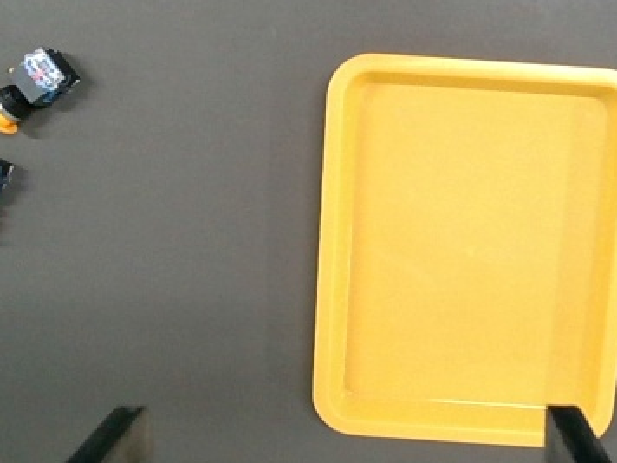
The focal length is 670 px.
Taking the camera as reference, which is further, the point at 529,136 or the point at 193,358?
the point at 193,358

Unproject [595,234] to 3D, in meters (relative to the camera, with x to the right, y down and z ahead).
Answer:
(0.252, 0.003, 0.567)

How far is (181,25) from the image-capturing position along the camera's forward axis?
1.923 feet

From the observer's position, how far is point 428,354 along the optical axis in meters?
0.609

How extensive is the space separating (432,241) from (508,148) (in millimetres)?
106

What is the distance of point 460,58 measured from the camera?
55.8 centimetres

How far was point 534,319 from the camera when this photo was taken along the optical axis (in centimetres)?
58.9

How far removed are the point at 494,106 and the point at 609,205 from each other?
130mm

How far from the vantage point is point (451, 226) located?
58.3 cm

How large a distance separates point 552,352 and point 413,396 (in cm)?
13.2

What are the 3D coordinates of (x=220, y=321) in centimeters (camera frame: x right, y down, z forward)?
(-7.8, 8.2, 63.1)

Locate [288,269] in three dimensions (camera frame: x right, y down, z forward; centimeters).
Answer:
(-1.6, 3.4, 61.3)

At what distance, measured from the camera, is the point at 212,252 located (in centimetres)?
62.0

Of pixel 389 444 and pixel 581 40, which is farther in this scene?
pixel 389 444

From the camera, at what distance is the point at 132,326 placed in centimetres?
64.4

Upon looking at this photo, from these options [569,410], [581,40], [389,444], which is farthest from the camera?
[389,444]

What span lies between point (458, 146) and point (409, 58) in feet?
0.293

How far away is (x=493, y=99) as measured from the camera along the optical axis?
21.97 inches

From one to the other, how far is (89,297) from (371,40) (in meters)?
0.348

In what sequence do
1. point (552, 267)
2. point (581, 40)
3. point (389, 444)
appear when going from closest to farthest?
point (581, 40) < point (552, 267) < point (389, 444)

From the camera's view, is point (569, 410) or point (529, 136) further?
point (529, 136)

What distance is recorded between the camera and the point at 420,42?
56.0 centimetres

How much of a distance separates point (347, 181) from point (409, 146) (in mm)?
62
